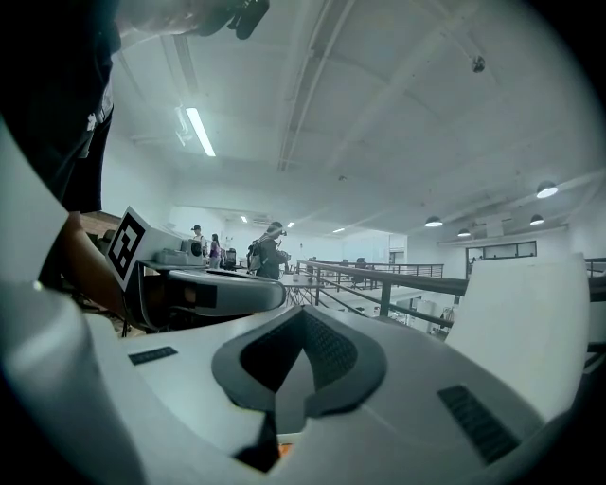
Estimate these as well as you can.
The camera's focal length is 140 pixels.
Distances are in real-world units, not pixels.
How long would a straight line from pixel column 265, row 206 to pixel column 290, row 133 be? 2.10 m
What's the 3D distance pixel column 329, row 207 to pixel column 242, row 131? 3.00 m
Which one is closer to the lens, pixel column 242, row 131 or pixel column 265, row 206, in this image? pixel column 242, row 131
